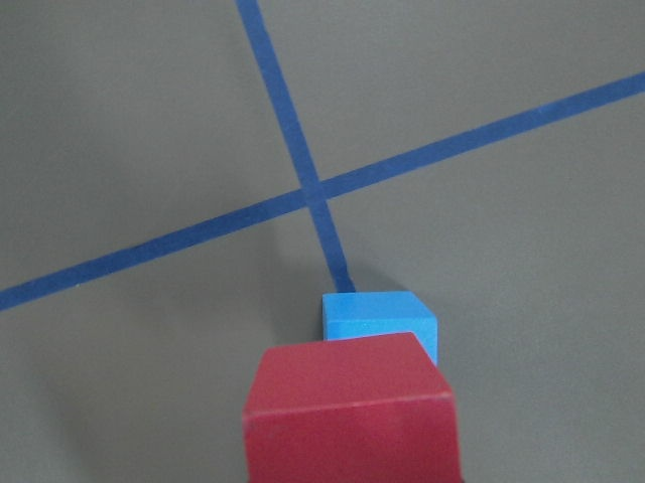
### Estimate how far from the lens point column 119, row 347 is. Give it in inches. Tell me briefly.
I'd say 9.8 inches.

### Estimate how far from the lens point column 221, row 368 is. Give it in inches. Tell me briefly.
I'd say 10.0 inches.

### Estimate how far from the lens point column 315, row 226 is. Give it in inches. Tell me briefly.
I'd say 9.6 inches.

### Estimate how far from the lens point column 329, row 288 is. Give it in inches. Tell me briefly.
I'd say 9.8 inches.

